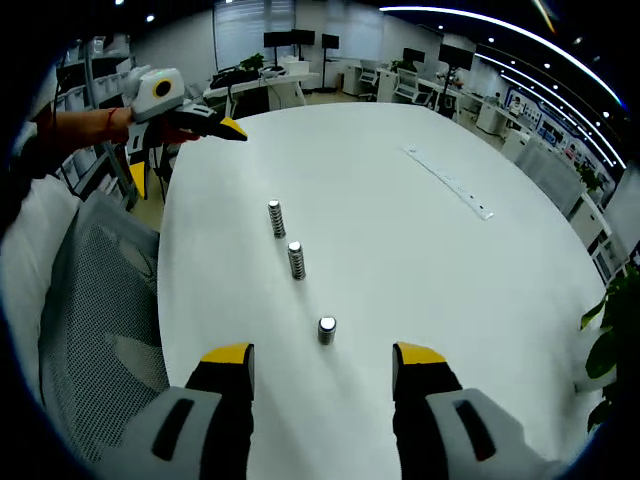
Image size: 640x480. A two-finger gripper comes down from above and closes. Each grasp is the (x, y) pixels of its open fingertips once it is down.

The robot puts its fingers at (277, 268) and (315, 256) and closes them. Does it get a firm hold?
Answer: Yes

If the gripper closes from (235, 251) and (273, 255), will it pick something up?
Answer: No

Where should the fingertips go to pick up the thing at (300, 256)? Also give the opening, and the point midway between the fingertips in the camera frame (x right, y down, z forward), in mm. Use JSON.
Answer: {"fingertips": [[289, 276], [304, 249]], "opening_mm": 39, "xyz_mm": [-30, 16, 235]}

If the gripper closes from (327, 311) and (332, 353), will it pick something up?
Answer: Yes

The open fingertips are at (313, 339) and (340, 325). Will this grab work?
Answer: Yes

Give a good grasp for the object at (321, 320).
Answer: [[321, 356], [331, 309]]

